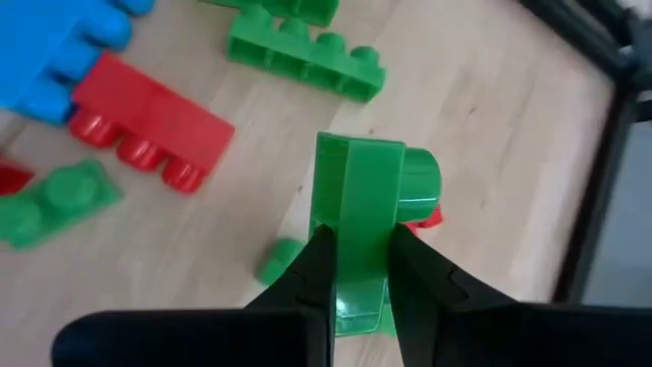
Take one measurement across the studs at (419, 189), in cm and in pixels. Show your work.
Actual span ≈ 2.4 cm
Endpoints: (416, 221), (425, 150)
Span in pixels = √((425 - 416)² + (221 - 150)²) = 72 px
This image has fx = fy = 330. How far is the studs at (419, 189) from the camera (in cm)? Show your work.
Depth = focal length · actual span / span in pixels = 330 · 2.4 / 72 = 11.0 cm
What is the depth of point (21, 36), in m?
0.198
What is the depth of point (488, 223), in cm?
32.9
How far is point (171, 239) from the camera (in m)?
0.242
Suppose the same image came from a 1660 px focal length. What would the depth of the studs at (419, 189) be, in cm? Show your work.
Depth = focal length · actual span / span in pixels = 1660 · 2.4 / 72 = 55.3 cm
